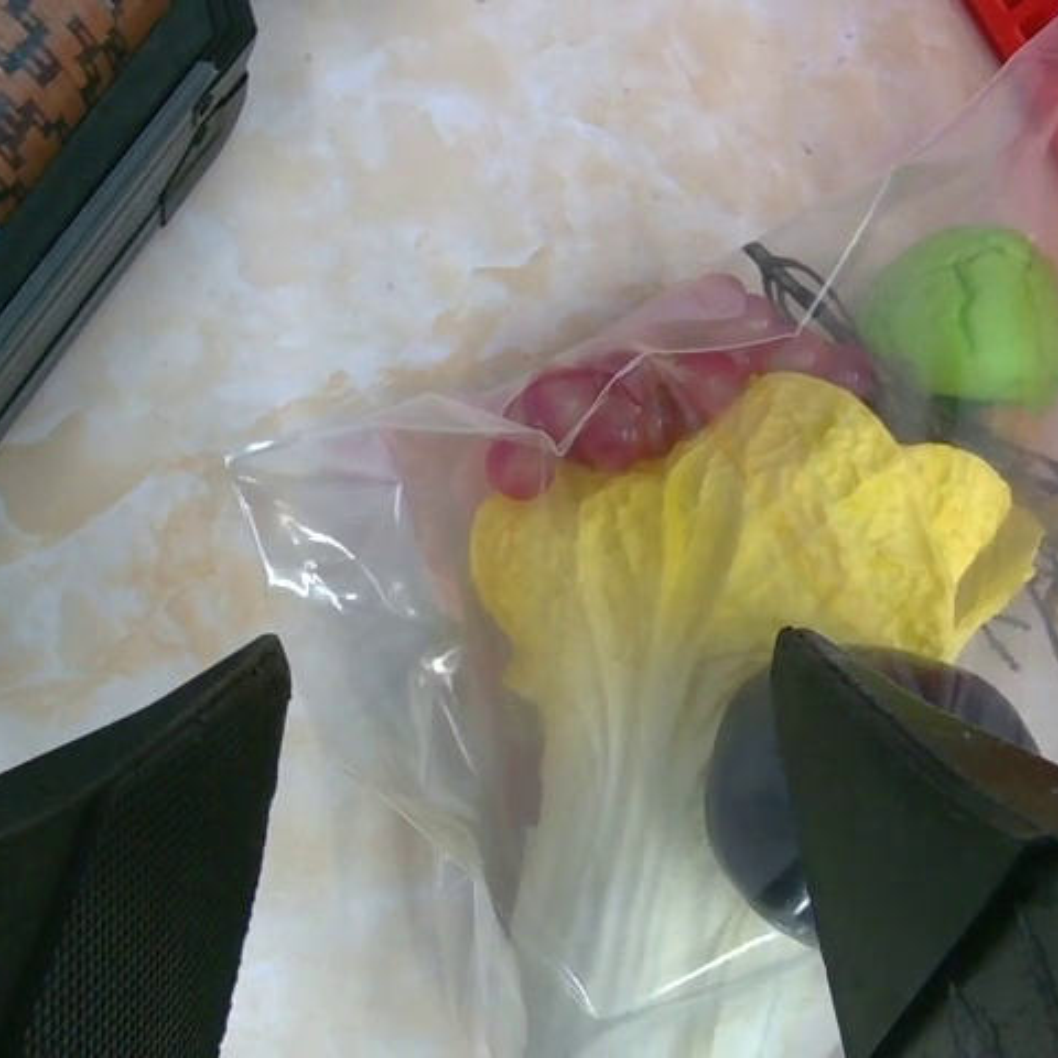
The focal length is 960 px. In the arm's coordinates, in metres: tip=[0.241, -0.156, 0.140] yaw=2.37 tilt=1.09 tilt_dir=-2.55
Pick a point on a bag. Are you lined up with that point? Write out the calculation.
Bag: pixel (543, 682)
Going straight down, the gripper lands at: (363, 675)
Gap right in the picture: about 0.034 m
Gap up in the picture: about -0.002 m
Picture right, in the arm's axes = (cos(yaw), sin(yaw)) = (cos(2.37), sin(2.37)) = (-0.717, 0.697)
Picture up, in the arm's axes = (-sin(yaw), cos(yaw)) = (-0.697, -0.717)
Move = gap right * picture right + gap up * picture up = 0.034 * (-0.717, 0.697) + (-0.002) * (-0.697, -0.717) = (-0.023, 0.025) m
Goal = tip + move = (0.241, -0.156) + (-0.023, 0.025) = (0.218, -0.131) m
Distance to move = sqrt((-0.023)^2 + 0.025^2) = 0.034 m
Lined up (within 0.02 m)? 0.034 >= 0.02, so no
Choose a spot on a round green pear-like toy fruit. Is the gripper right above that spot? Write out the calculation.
Round green pear-like toy fruit: pixel (964, 318)
Going straight down, the gripper lands at: (363, 675)
Gap right in the picture: about 0.186 m
Gap up in the picture: about 0.119 m
Picture right, in the arm's axes = (cos(yaw), sin(yaw)) = (cos(2.37), sin(2.37)) = (-0.717, 0.697)
Picture up, in the arm's axes = (-sin(yaw), cos(yaw)) = (-0.697, -0.717)
Move = gap right * picture right + gap up * picture up = 0.186 * (-0.717, 0.697) + 0.119 * (-0.697, -0.717) = (-0.216, 0.044) m
Goal = tip + move = (0.241, -0.156) + (-0.216, 0.044) = (0.025, -0.112) m
Distance to move = sqrt((-0.216)^2 + 0.044^2) = 0.220 m
Lined up (within 0.02 m)? 0.220 >= 0.02, so no
